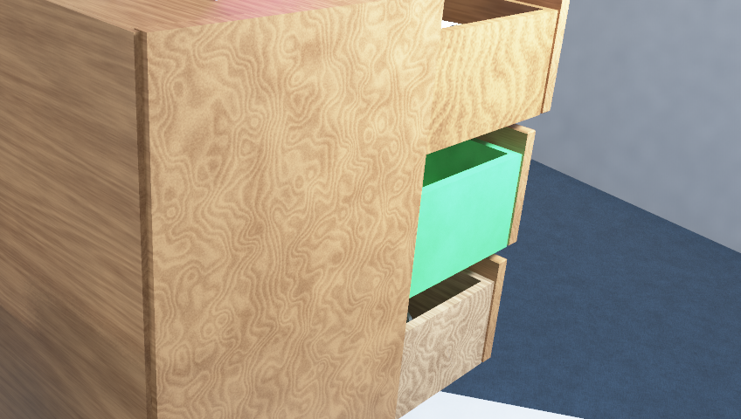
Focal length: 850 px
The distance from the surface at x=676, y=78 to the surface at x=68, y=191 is 314.4 cm.
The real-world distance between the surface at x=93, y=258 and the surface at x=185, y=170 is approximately 8.1 cm.
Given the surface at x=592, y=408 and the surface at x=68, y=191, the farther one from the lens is the surface at x=592, y=408.
